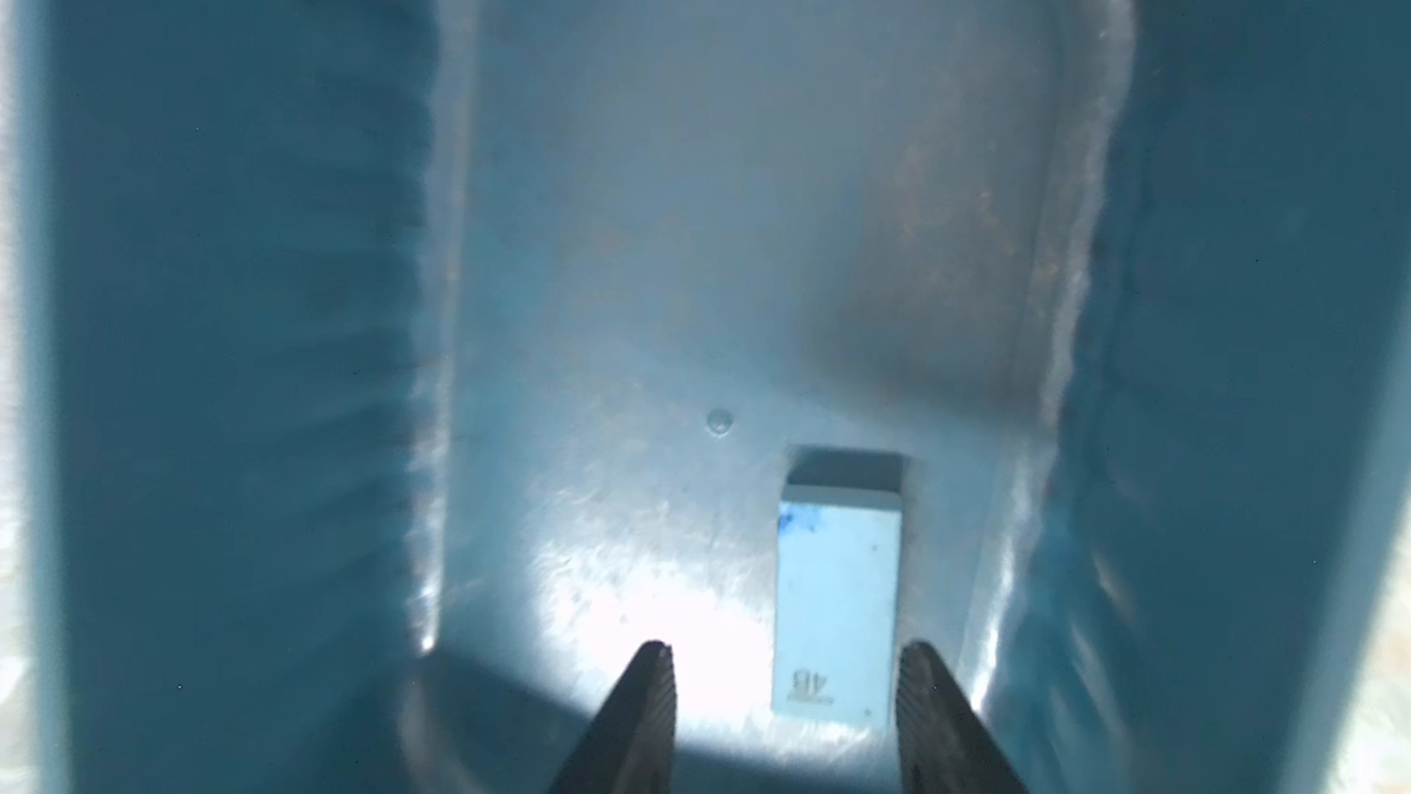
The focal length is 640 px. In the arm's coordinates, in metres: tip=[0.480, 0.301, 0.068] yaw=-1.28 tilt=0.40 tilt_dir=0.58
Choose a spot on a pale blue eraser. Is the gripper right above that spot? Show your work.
Pale blue eraser: pixel (841, 525)
Where the gripper would land: (814, 573)
Gap right in the image ≈ 0.006 m
Gap up in the image ≈ 0.010 m
Image right, in the arm's axes = (cos(yaw), sin(yaw)) = (cos(-1.28), sin(-1.28)) = (0.287, -0.958)
Image up, in the arm's axes = (-sin(yaw), cos(yaw)) = (0.958, 0.287)
Move = gap right * image right + gap up * image up = 0.006 * (0.287, -0.958) + 0.010 * (0.958, 0.287) = (0.011, -0.003) m
New position = tip + move = (0.480, 0.301) + (0.011, -0.003) = (0.491, 0.298) m
Distance to move = sqrt(0.011^2 + (-0.003)^2) = 0.011 m
Lined up (within 0.02 m)? 0.011 < 0.02, so yes
